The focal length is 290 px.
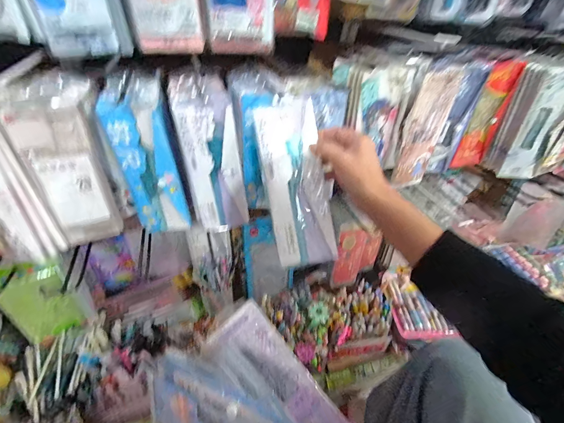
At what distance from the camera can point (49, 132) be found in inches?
15.20

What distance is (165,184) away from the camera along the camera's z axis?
45.4cm

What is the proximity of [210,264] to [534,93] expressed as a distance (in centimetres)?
76.6

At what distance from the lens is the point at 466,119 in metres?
0.589

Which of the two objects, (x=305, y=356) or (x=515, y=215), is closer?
(x=305, y=356)

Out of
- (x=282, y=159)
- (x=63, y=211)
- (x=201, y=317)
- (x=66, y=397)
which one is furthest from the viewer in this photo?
(x=201, y=317)

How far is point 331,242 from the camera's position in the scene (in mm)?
399

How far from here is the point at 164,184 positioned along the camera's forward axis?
1.486 feet

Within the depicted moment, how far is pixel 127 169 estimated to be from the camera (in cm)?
43.9

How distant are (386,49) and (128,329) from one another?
0.710 meters

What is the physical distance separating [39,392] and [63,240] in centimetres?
31.7

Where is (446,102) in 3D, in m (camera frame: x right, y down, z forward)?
(0.277, -0.182, 0.498)

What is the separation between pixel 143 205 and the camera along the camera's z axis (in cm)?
48.2

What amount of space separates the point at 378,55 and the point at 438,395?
558 millimetres

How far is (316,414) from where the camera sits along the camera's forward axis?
0.323 m

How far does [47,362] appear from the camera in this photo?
0.571 m

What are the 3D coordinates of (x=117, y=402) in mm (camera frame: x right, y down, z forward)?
(-326, 378, 568)

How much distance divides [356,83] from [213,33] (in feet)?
0.759

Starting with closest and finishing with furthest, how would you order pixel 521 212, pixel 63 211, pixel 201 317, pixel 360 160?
pixel 360 160 → pixel 63 211 → pixel 201 317 → pixel 521 212

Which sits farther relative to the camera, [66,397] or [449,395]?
[66,397]

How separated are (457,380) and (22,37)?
0.719 metres

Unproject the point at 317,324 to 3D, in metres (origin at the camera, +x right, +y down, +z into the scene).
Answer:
(0.077, 0.246, 0.629)
